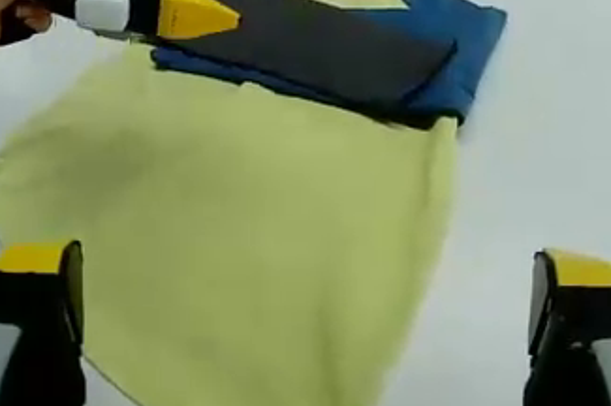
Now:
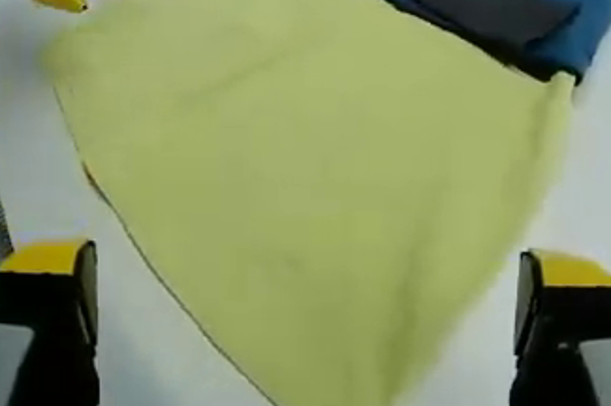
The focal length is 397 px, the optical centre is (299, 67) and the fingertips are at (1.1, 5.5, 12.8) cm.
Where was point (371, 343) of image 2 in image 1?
out of view
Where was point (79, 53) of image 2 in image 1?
[3, 180]
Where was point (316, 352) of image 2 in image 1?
out of view
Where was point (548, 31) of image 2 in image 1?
[424, 78]
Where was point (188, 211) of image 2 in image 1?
[123, 317]
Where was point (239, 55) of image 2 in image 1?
[141, 167]
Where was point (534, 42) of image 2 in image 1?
[411, 93]
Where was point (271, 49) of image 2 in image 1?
[168, 157]
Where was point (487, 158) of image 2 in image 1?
[378, 221]
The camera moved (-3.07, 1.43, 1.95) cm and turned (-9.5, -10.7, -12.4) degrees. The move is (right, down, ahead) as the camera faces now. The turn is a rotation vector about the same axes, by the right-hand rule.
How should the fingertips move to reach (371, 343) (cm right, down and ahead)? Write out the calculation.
In image 1: out of view, so can't triangulate
Estimated depth ~ 13.3 cm
Right of the camera ~ 2.9 cm
Down from the camera ~ 11.4 cm
Offset = (right, down, depth) - fingertips = (2.9, 11.4, 13.3) - (1.1, 5.5, 12.8) = (1.8, 5.9, 0.5) cm
Between the fingers? no
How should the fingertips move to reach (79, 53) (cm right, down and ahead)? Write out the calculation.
In image 1: (3, 180)
Lens distortion: too large to triangulate
Estimated depth ~ 29.4 cm
Right of the camera ~ -18.3 cm
Down from the camera ~ -1.1 cm
Offset = (right, down, depth) - fingertips = (-18.3, -1.1, 29.4) - (1.1, 5.5, 12.8) = (-19.4, -6.6, 16.6) cm
Between the fingers? no
